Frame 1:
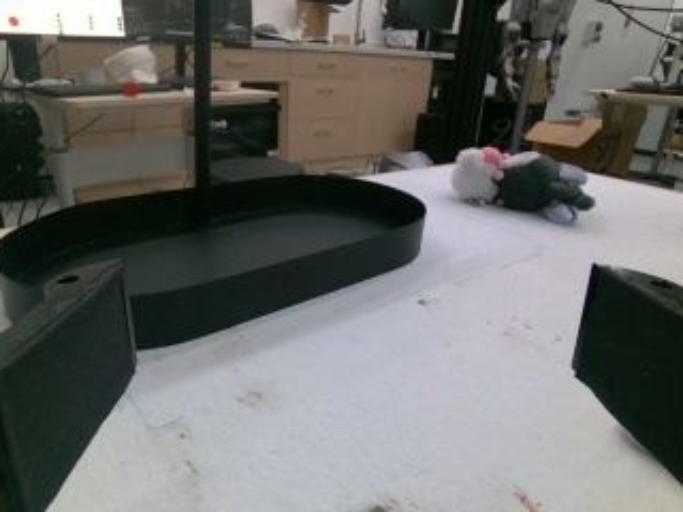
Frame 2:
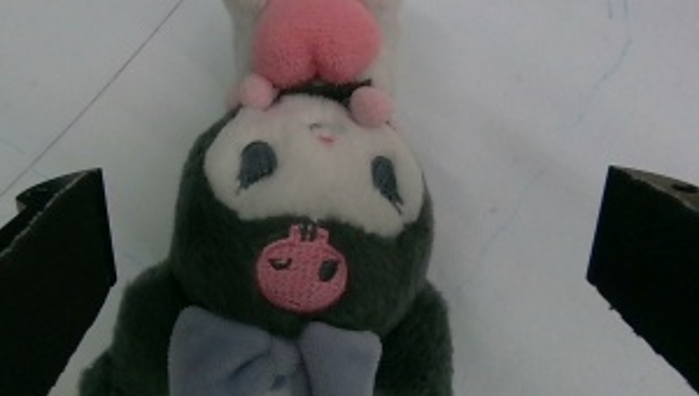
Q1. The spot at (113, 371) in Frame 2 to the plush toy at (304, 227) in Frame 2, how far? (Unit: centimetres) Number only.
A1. 6.2

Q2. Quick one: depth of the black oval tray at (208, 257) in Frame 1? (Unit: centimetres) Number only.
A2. 32.2

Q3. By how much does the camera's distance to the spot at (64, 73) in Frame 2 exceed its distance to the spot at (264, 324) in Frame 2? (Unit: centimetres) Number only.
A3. 5.4

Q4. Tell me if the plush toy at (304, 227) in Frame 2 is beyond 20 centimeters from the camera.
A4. No.

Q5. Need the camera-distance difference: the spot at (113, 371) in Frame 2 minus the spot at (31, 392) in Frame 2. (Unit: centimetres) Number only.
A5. 5.3

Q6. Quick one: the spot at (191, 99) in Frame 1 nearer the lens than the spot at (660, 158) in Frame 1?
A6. Yes.

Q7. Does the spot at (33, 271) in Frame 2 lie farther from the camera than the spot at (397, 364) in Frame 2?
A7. No.

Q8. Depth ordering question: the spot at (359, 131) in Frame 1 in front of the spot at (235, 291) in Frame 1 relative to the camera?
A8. No.

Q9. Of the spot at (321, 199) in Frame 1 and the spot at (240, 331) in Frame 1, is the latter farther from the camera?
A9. No.

